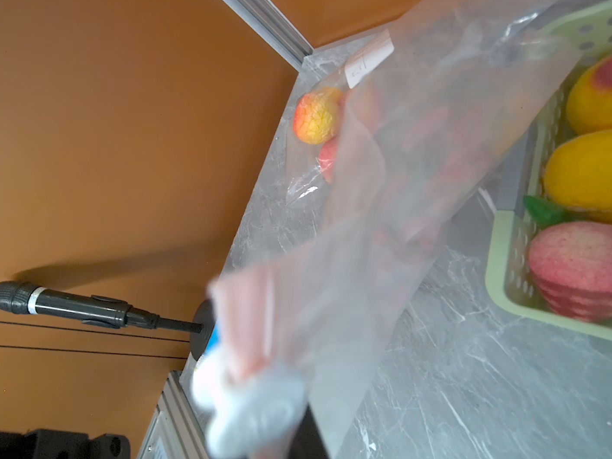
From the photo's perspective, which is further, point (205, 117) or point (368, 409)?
point (205, 117)

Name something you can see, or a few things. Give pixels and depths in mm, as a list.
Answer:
- green basket (513,237): 224 mm
- blurred slider (252,399): 77 mm
- pink peach (594,273): 204 mm

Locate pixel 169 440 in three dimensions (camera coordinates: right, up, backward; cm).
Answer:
(-27.1, -38.8, -55.6)

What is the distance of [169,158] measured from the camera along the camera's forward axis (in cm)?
52.7

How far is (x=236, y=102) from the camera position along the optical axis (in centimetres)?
59.1

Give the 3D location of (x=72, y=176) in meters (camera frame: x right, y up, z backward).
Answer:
(-0.384, 0.081, -0.432)

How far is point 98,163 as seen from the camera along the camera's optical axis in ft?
1.484

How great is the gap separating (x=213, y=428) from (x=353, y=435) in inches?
12.33

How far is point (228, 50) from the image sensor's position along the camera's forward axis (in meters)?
0.558

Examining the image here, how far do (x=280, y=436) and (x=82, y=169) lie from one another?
535 mm

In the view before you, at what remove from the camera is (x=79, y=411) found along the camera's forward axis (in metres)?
0.519

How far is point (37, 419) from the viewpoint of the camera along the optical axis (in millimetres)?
474

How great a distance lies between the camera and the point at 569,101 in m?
0.254

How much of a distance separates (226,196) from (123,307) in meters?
0.292

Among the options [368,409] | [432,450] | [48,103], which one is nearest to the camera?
[432,450]

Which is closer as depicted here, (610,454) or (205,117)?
(610,454)

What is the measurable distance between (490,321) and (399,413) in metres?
0.120

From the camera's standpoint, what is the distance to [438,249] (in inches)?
12.95
